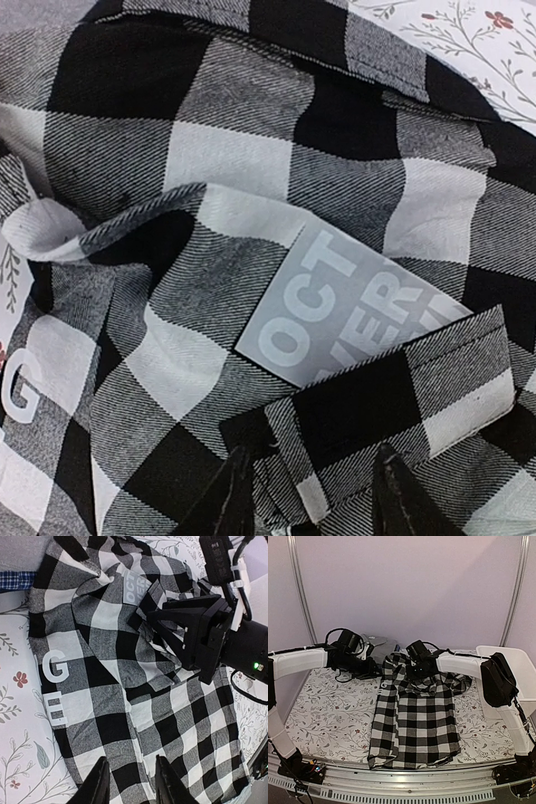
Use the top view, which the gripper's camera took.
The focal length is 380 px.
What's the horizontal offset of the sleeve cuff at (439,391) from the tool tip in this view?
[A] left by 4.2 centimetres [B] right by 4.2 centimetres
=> B
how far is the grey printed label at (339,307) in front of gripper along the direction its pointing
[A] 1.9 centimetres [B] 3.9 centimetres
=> B
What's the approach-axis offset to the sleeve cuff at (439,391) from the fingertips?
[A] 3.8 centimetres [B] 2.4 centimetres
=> B
